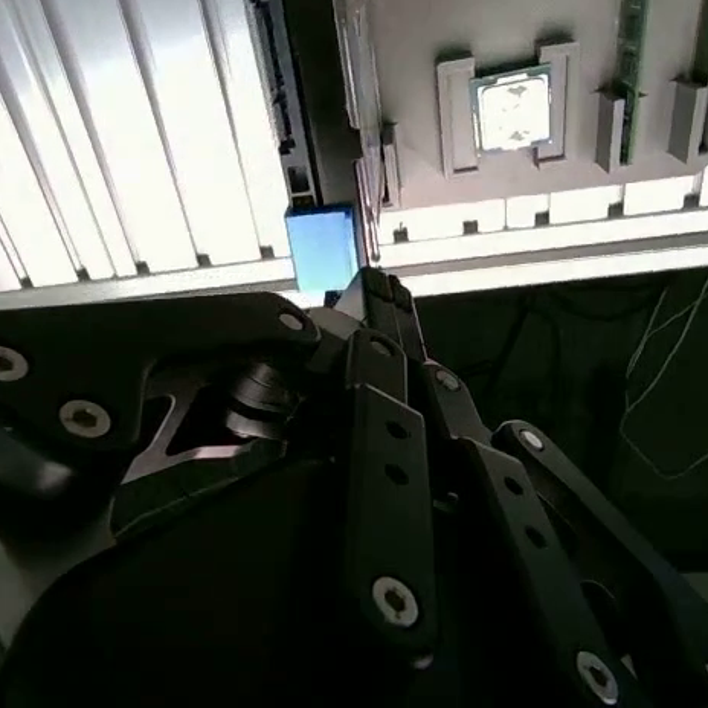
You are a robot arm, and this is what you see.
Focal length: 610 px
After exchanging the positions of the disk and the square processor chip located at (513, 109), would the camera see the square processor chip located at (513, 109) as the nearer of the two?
yes
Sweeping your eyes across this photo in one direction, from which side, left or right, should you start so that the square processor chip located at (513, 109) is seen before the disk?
right
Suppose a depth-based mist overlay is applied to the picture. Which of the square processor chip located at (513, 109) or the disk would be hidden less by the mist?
the disk
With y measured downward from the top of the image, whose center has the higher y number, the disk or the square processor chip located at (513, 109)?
the disk
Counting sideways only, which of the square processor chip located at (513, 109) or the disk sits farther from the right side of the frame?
the disk
